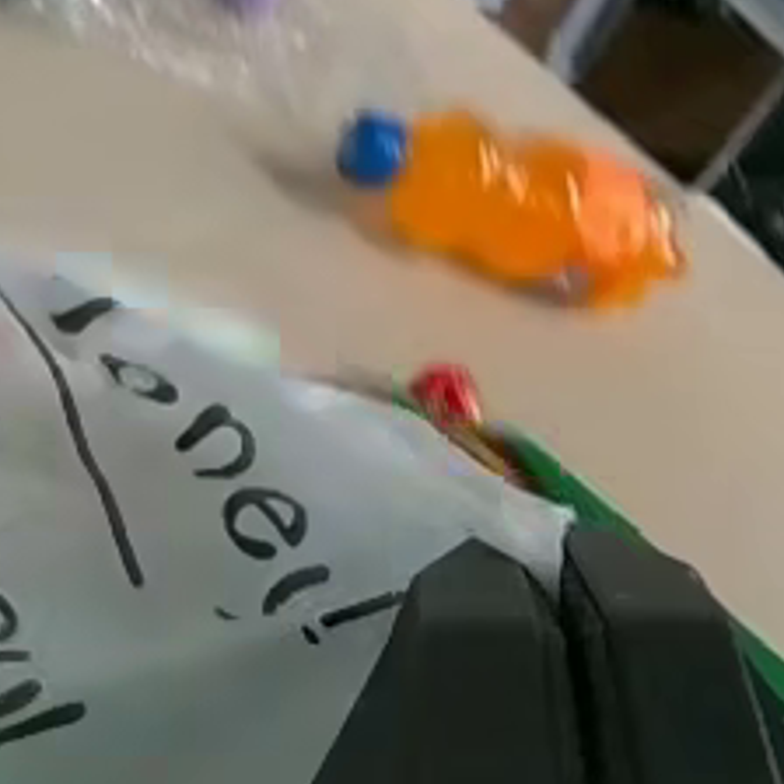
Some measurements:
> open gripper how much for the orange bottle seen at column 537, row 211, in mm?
49 millimeters
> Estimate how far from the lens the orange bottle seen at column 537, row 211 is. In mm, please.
496 millimeters
